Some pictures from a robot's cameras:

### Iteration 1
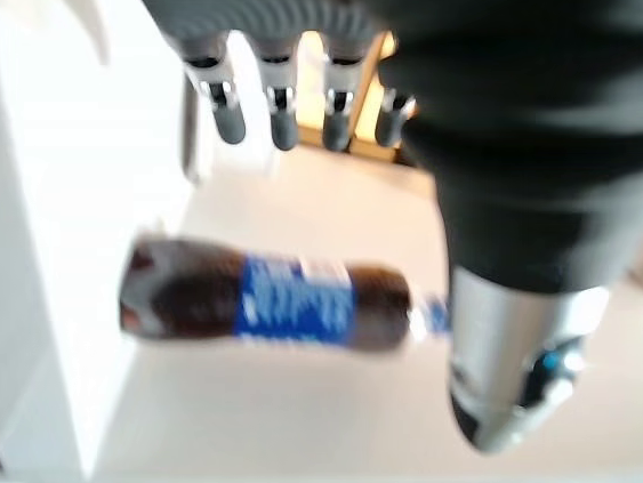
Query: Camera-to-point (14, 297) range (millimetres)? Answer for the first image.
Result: Somewhere near 135mm.
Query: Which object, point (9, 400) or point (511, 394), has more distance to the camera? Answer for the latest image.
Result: Point (9, 400) is further away.

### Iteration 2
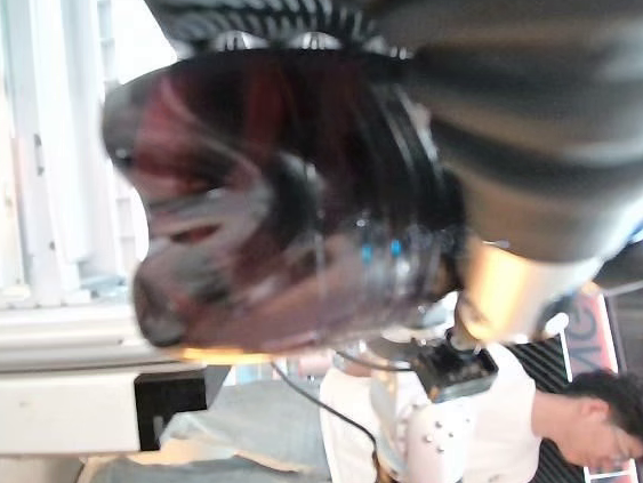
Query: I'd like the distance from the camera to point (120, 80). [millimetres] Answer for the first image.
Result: It's about 178mm away.
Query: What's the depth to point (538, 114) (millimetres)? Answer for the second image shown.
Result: Around 52mm.
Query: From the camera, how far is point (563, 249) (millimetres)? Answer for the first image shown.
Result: 65mm from the camera.
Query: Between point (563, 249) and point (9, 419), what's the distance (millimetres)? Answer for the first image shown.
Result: Looks like 237mm.
